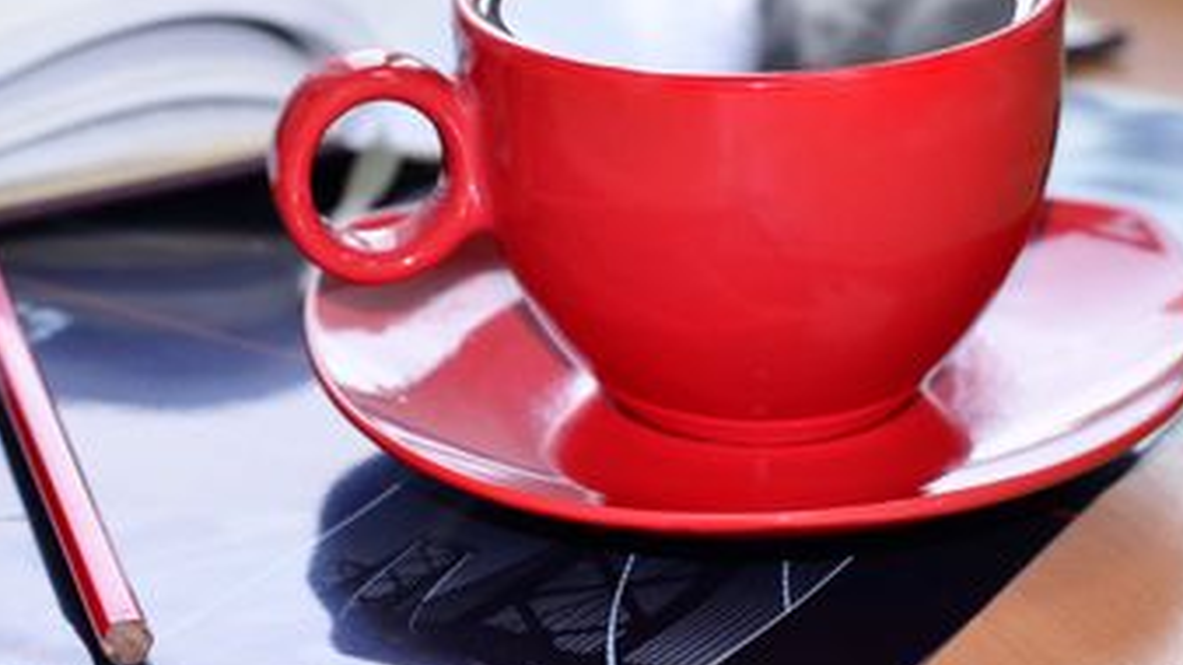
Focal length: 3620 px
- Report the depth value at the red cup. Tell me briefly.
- Approximately 0.554 metres.
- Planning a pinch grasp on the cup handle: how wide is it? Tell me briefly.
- Something like 0.033 metres.
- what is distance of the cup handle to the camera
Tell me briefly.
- The depth is 0.601 metres.
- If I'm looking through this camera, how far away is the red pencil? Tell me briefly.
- Estimated at 0.594 metres.
